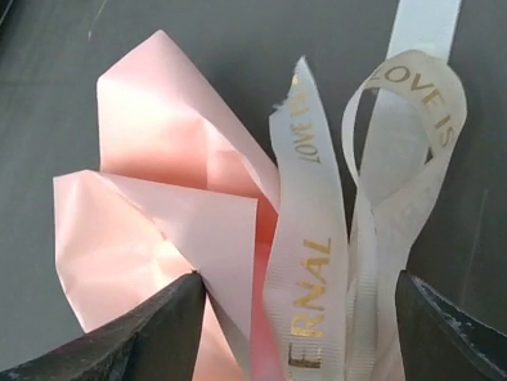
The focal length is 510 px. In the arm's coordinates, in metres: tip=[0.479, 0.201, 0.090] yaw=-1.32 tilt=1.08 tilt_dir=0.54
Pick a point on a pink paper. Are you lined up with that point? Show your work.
Pink paper: pixel (179, 201)
Going straight down, the gripper lands at: (305, 286)
Error right in the picture ≈ -0.042 m
Error up in the picture ≈ 0.027 m
Picture right, in the arm's axes = (cos(yaw), sin(yaw)) = (cos(-1.32), sin(-1.32)) = (0.248, -0.969)
Picture up, in the arm's axes = (-sin(yaw), cos(yaw)) = (0.969, 0.248)
Move = error right * picture right + error up * picture up = -0.042 * (0.248, -0.969) + 0.027 * (0.969, 0.248) = (0.016, 0.047) m
New position = tip + move = (0.479, 0.201) + (0.016, 0.047) = (0.495, 0.248) m
Length of the move = sqrt(0.016^2 + 0.047^2) = 0.050 m
Lined up (within 0.02 m)? 0.050 >= 0.02, so no
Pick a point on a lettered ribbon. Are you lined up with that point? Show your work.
Lettered ribbon: pixel (331, 283)
Going straight down, the gripper lands at: (305, 286)
Error right in the picture ≈ 0.007 m
Error up in the picture ≈ 0.001 m
Picture right, in the arm's axes = (cos(yaw), sin(yaw)) = (cos(-1.32), sin(-1.32)) = (0.248, -0.969)
Picture up, in the arm's axes = (-sin(yaw), cos(yaw)) = (0.969, 0.248)
Move = error right * picture right + error up * picture up = 0.007 * (0.248, -0.969) + 0.001 * (0.969, 0.248) = (0.003, -0.007) m
New position = tip + move = (0.479, 0.201) + (0.003, -0.007) = (0.482, 0.194) m
Length of the move = sqrt(0.003^2 + (-0.007)^2) = 0.008 m
Lined up (within 0.02 m)? 0.008 < 0.02, so yes
